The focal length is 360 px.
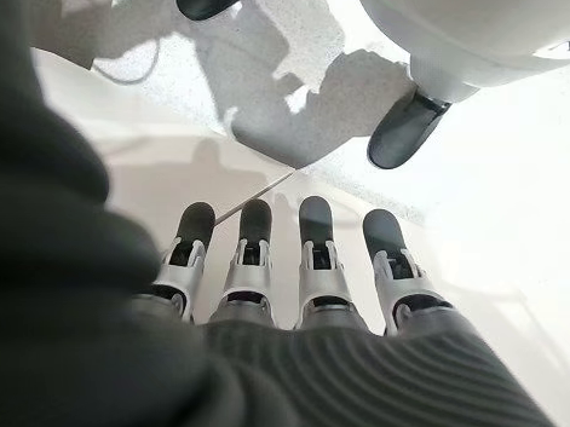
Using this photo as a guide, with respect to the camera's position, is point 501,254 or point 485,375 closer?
point 485,375

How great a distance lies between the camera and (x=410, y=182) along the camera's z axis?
0.555m

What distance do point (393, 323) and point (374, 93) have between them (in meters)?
0.511

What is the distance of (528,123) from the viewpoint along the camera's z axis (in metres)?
0.524

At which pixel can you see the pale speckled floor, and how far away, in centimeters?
[553,162], 52.6 centimeters

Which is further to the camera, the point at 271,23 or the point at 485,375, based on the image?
the point at 271,23

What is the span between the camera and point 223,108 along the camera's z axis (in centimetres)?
57.1

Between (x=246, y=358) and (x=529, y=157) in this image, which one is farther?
(x=529, y=157)

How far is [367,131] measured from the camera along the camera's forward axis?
55.3 centimetres

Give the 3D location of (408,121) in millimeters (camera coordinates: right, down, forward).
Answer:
(169, -127, 518)

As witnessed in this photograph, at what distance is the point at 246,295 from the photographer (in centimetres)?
9.1

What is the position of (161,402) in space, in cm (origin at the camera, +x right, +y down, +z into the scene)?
(-1.8, 2.8, 5.0)

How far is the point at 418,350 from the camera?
6.8 cm

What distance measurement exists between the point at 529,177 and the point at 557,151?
0.046 meters

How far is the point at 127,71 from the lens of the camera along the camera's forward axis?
581mm

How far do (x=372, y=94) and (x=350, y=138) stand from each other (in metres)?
0.068

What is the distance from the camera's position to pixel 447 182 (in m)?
0.548

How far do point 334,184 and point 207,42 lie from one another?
0.296 m
